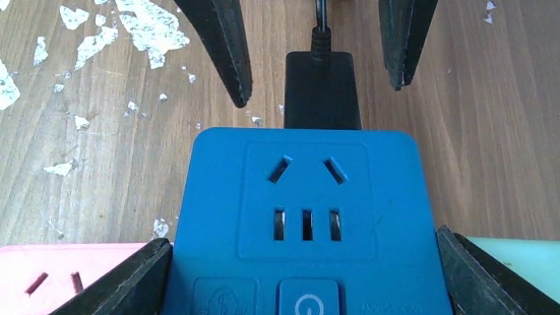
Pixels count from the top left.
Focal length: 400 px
Counting everything to the gripper's right as seen by the camera, is the mint-green block at (547,279) one of the things counted?
yes
Relative to the gripper in the camera image, which side does the pink power strip at (49,285) occupy, left or right?
left
With the photo rotated by two full turns, is the pink power strip at (49,285) to the left or right of the mint-green block at (547,279)?
left
